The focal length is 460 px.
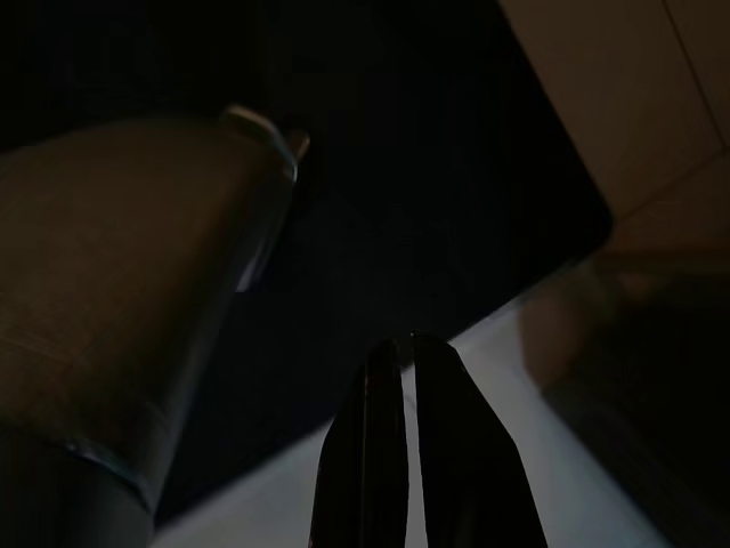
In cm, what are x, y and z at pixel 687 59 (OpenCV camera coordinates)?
(44.7, -29.0, 64.4)

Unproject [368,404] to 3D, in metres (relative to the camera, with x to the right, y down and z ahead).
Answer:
(0.000, 0.023, 0.079)

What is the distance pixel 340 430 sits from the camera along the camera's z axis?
0.248ft

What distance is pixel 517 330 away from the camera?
2.096 ft

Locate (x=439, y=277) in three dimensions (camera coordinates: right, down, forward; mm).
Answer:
(98, 13, 618)

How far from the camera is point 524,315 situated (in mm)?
638

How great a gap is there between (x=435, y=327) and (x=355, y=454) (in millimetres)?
567

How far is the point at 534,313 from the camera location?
0.64 m

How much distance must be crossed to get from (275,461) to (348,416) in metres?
0.65

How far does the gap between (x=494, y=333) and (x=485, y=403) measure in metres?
0.59

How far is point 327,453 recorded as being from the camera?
0.07 m

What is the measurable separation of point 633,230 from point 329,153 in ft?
1.42

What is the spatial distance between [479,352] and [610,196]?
0.915 feet

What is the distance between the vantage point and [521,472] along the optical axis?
68mm

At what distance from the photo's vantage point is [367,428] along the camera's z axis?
74 millimetres

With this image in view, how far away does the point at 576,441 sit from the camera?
66.3cm

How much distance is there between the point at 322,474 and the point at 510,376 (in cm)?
62.6

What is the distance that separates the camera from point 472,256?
61.7cm
